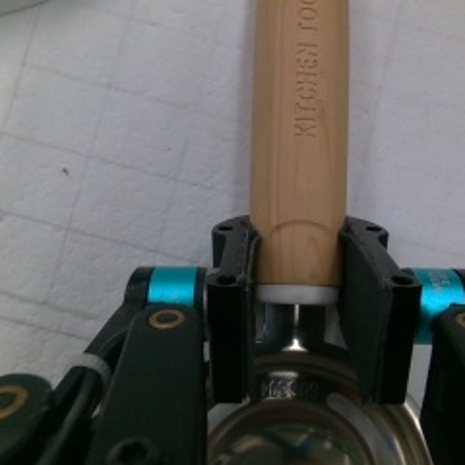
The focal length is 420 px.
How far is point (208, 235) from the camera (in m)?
0.110
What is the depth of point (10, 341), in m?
0.106
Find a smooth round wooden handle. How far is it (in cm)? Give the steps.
Location: (303, 62)
Edges: (253, 142), (346, 143)
Apparent span = √((346 - 253)² + (143 - 142)²) = 93 px
True span ≈ 2.0 cm
Depth = focal length × true span / apparent span = 420 × 2.0 / 93 = 9.0 cm
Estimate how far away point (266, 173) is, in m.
0.088
